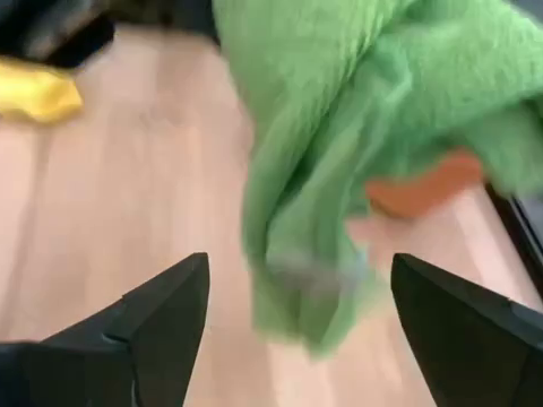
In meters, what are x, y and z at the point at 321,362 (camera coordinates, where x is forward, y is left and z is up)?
(0.293, -0.040, -0.127)

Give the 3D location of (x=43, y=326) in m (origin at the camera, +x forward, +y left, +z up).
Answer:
(0.256, 0.161, -0.087)

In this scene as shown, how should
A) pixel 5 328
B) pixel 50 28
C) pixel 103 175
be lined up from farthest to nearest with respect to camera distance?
pixel 103 175
pixel 5 328
pixel 50 28

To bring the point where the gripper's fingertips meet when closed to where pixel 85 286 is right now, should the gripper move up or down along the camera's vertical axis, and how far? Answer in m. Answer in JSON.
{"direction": "down", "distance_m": 0.044}

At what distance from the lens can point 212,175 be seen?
361 millimetres

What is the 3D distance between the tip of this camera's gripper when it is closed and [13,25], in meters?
0.14

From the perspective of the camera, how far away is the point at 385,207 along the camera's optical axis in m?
0.38

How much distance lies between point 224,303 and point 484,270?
10.90 inches

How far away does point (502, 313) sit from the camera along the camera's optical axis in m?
0.07

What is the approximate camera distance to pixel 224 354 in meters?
0.28

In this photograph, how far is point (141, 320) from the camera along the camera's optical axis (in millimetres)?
65

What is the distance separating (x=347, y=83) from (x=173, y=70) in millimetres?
375

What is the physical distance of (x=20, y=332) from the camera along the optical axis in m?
0.25

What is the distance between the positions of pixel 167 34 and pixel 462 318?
481 mm

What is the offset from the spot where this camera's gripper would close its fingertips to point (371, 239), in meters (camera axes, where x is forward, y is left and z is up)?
(0.261, -0.091, -0.017)

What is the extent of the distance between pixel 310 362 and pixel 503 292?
22.8 cm

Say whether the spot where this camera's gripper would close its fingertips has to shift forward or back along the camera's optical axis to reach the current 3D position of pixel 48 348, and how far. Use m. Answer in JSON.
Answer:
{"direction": "back", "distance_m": 0.070}

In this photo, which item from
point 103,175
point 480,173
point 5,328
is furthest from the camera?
point 103,175

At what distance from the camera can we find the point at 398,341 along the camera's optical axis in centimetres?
31.9

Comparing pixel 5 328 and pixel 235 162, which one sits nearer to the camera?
pixel 5 328

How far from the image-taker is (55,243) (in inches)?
11.38

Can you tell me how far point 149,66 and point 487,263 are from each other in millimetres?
432

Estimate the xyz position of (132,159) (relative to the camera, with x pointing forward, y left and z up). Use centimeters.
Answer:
(34.8, 13.2, 4.1)

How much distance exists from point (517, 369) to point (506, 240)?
0.42m

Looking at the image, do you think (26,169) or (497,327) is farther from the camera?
(26,169)

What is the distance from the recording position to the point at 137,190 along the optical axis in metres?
0.33

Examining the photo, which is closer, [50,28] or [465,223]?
[50,28]
